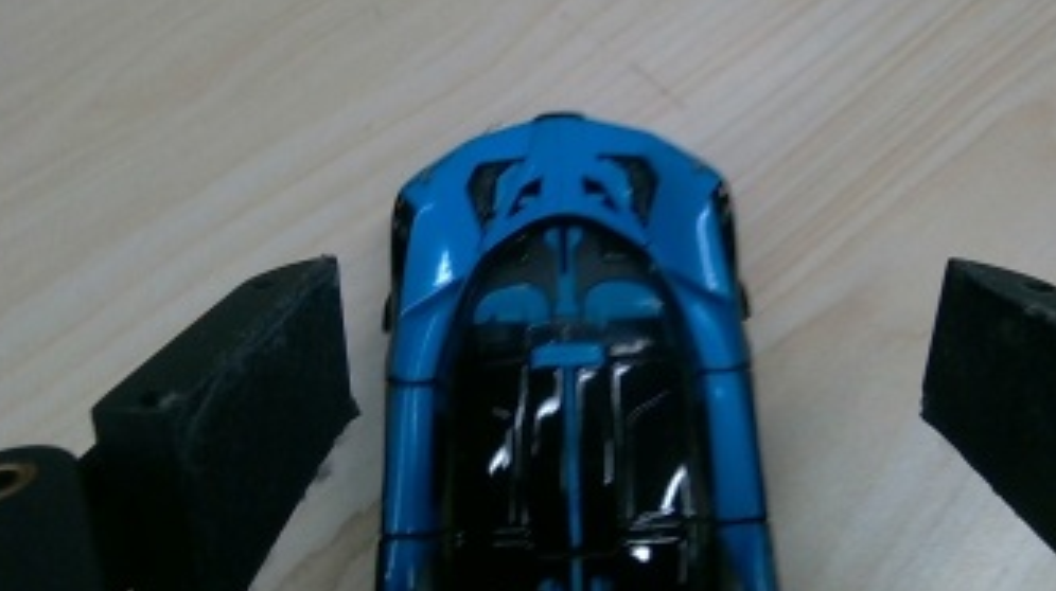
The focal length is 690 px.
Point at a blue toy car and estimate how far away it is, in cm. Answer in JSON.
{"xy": [577, 513], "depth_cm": 10.2}
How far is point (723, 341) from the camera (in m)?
0.119
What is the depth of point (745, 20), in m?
0.188
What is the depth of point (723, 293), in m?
0.123
